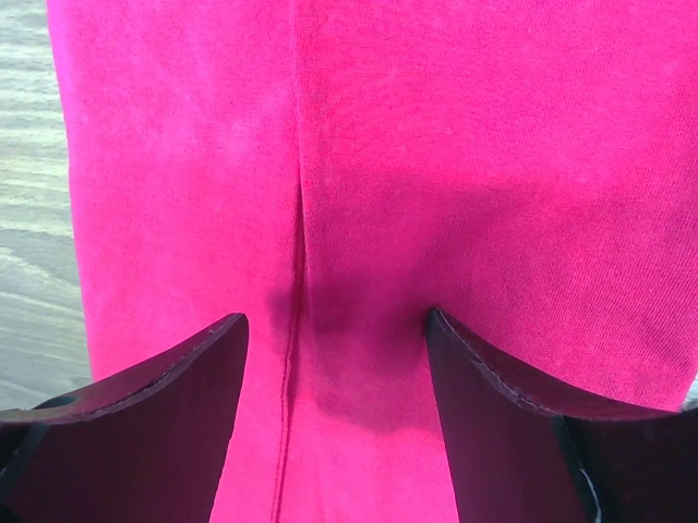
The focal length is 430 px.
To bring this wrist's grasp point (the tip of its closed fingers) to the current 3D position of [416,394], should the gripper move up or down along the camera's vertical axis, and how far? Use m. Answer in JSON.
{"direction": "down", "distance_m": 0.031}

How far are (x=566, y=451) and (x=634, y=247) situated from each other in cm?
10.2

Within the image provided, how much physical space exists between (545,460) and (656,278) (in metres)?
0.099

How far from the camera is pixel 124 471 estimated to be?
7.0cm

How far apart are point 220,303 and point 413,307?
7.6cm

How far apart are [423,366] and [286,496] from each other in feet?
0.345

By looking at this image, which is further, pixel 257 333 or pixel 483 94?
pixel 257 333

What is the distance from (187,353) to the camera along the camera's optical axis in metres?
0.102

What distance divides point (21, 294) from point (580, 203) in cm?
25.6

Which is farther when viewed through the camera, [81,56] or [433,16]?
[81,56]

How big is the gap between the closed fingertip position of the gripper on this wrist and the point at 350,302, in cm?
1.3

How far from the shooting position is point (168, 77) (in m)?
0.144

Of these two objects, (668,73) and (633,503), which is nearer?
(633,503)

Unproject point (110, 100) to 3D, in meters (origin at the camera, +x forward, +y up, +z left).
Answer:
(0.150, 0.057, 0.084)

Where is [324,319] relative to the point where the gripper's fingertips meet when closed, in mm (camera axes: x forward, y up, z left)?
(15, -2, 5)

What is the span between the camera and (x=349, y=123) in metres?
0.137

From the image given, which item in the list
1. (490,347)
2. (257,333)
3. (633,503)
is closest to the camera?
(633,503)

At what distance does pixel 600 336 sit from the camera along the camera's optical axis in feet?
0.458

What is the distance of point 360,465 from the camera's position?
0.613 feet

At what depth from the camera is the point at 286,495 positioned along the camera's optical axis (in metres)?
0.207

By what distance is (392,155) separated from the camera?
139 mm

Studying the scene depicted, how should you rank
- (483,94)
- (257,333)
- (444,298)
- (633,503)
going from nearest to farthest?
(633,503), (483,94), (444,298), (257,333)

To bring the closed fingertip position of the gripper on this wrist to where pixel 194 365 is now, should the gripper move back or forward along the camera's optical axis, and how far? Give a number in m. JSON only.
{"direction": "back", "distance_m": 0.050}

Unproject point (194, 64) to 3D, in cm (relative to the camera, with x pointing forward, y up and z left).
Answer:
(14.0, 6.5, 5.1)

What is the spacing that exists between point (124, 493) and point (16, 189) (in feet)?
0.600

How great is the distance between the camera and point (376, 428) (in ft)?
0.581

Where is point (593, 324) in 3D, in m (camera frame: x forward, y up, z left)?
(0.140, -0.019, -0.079)
